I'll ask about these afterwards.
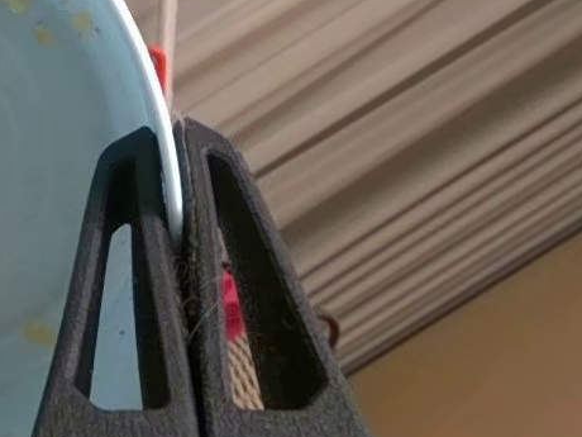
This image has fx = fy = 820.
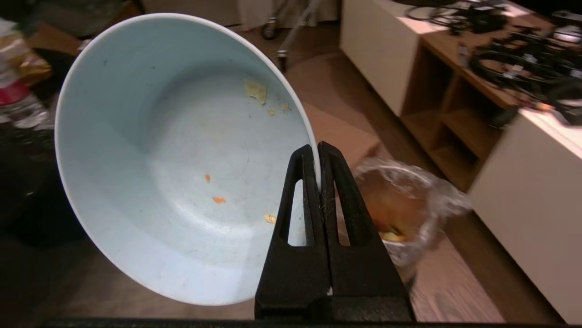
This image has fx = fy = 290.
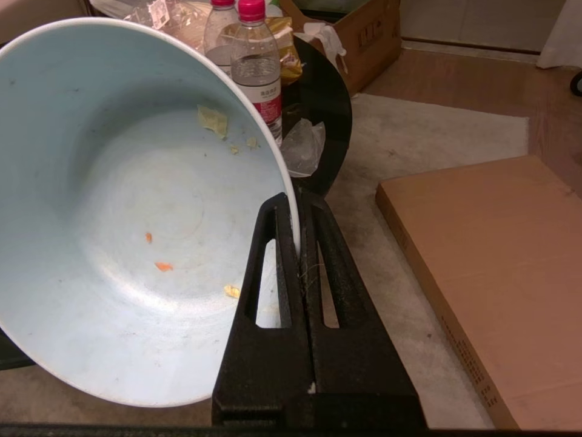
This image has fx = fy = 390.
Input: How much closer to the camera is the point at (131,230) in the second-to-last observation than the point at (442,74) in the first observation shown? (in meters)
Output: 1.58m
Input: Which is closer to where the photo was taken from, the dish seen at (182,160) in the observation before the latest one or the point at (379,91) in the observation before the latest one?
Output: the dish seen at (182,160) in the observation before the latest one
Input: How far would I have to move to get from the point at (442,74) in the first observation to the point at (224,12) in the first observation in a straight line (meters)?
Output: 0.46m
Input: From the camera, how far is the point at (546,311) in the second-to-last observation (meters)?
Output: 0.70m
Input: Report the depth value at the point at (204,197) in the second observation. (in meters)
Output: 0.18m
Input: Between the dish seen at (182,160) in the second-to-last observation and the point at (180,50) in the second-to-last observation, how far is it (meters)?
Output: 0.07m
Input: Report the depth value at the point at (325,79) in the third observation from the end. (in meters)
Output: 1.69m
